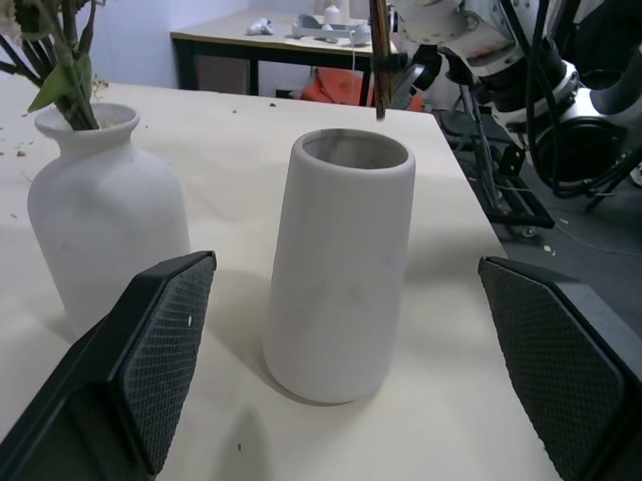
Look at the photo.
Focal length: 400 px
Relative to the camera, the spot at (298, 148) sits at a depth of 6.9 inches.
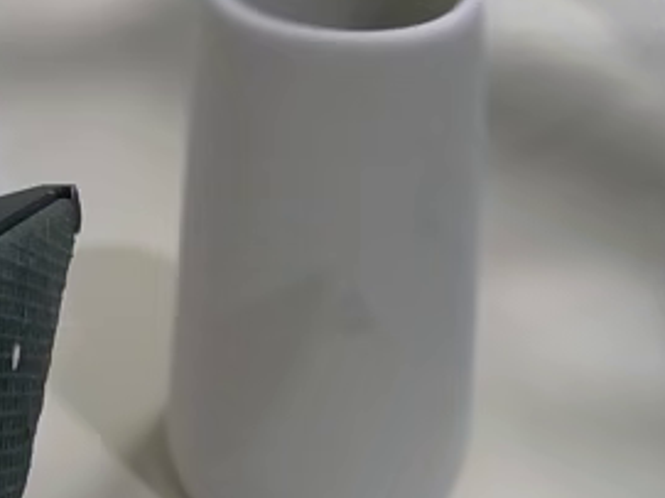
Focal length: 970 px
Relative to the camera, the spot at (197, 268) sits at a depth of 8.5 inches.
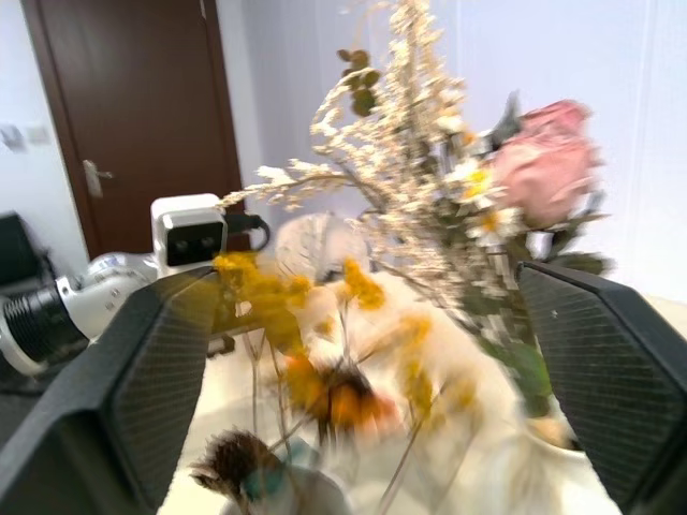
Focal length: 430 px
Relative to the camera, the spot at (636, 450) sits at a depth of 2.5 inches.
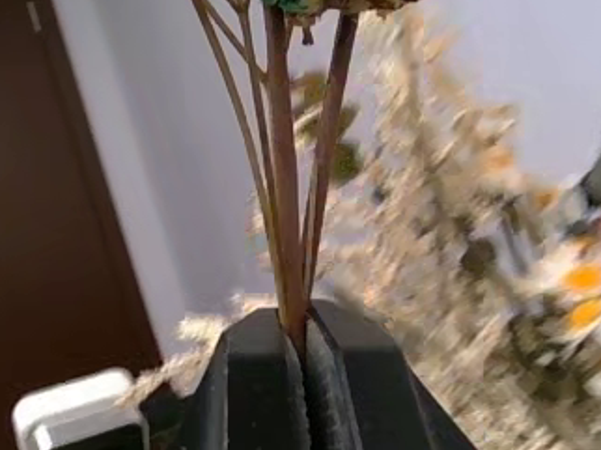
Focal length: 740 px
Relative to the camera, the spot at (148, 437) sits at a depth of 10.8 inches.
